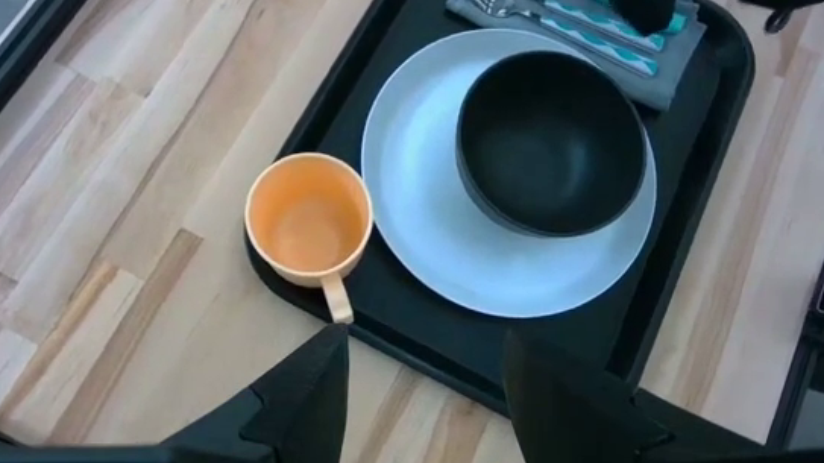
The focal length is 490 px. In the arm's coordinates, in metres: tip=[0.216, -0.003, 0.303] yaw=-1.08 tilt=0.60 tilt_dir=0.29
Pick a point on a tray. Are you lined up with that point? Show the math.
Tray: at (443, 339)
Where the gripper would land if lowered vertically: (345, 369)
Error right in the image ≈ 0.083 m
Error up in the image ≈ 0.025 m
Image right, in the arm's axes = (cos(yaw), sin(yaw)) = (cos(-1.08), sin(-1.08)) = (0.471, -0.882)
Image up, in the arm's axes = (-sin(yaw), cos(yaw)) = (0.882, 0.471)
Move = error right × image right + error up × image up = 0.083 × (0.471, -0.882) + 0.025 × (0.882, 0.471) = (0.061, -0.061) m
Target = tip + move = (0.216, -0.003) + (0.061, -0.061) = (0.277, -0.064) m
Length of the move = √(0.061² + (-0.061)²) = 0.086 m
Lined up (within 0.02 m)? 0.086 ≥ 0.02, so no
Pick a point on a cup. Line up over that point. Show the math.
Cup: at (308, 217)
Where the gripper would land if lowered vertically: (345, 369)
Error right in the image ≈ -0.034 m
Error up in the image ≈ 0.120 m
Image right, in the arm's axes = (cos(yaw), sin(yaw)) = (cos(-1.08), sin(-1.08)) = (0.471, -0.882)
Image up, in the arm's axes = (-sin(yaw), cos(yaw)) = (0.882, 0.471)
Move = error right × image right + error up × image up = -0.034 × (0.471, -0.882) + 0.120 × (0.882, 0.471) = (0.090, 0.087) m
Target = tip + move = (0.216, -0.003) + (0.090, 0.087) = (0.306, 0.084) m
Length of the move = √(0.090² + 0.087²) = 0.125 m
Already lined up (within 0.02 m)? 0.125 ≥ 0.02, so no
